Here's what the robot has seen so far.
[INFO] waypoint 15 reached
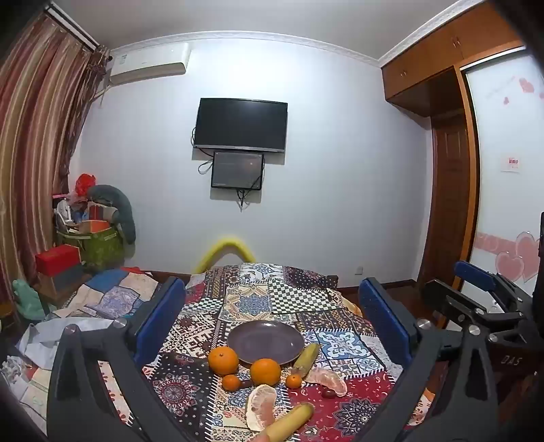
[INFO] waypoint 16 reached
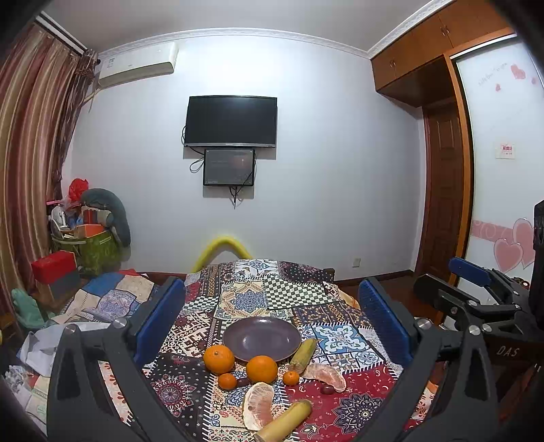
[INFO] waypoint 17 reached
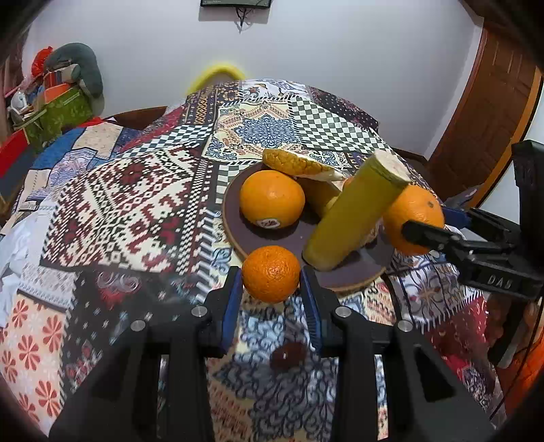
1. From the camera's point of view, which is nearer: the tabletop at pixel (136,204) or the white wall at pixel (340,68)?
the tabletop
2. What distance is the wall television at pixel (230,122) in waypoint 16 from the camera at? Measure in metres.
Approximately 1.49 m.
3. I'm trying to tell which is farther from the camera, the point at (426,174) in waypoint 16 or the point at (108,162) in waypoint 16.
The point at (426,174) in waypoint 16 is more distant.
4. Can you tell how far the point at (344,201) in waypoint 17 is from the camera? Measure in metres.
Roughly 0.15 m from the viewpoint.
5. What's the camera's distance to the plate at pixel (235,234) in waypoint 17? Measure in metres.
It's 0.18 m away.
